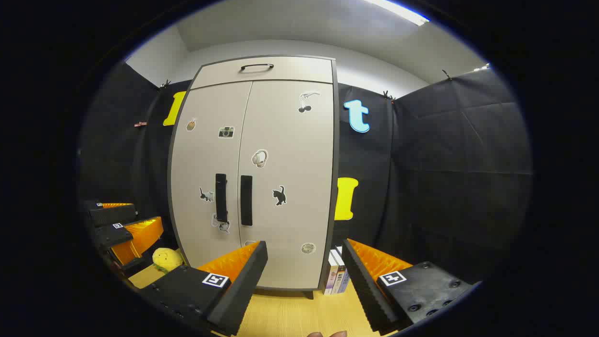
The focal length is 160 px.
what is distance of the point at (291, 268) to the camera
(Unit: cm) 41.3
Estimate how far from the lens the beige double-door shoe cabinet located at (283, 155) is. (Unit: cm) 40.2
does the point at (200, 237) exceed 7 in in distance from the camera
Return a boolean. True
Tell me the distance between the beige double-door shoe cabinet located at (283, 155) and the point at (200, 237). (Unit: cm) 43.6
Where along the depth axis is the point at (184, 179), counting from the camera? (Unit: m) 0.397
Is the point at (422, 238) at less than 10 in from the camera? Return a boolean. False
